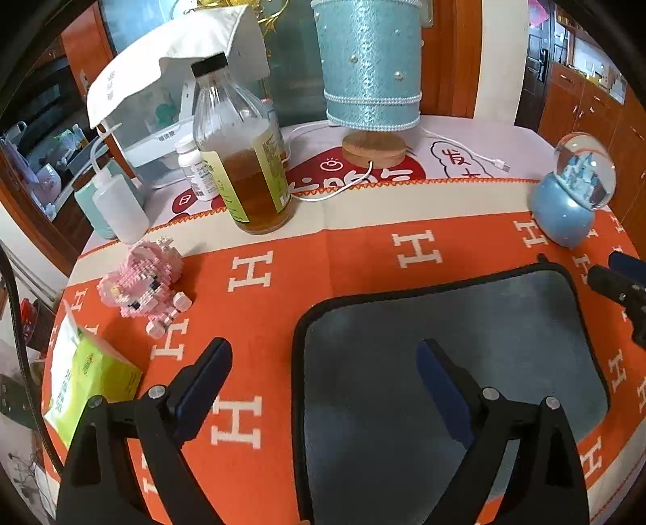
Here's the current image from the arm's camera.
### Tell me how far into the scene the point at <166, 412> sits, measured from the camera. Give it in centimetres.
6.2

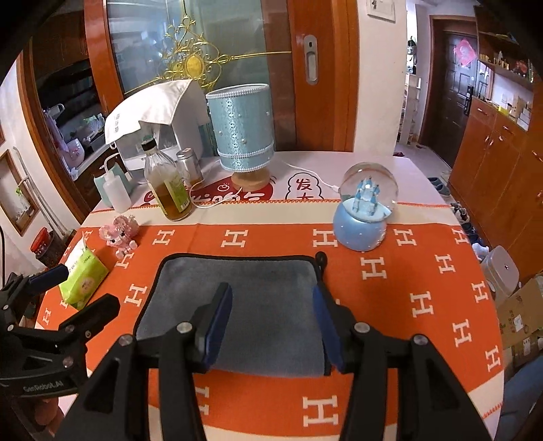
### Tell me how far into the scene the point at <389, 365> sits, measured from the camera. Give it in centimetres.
6.5

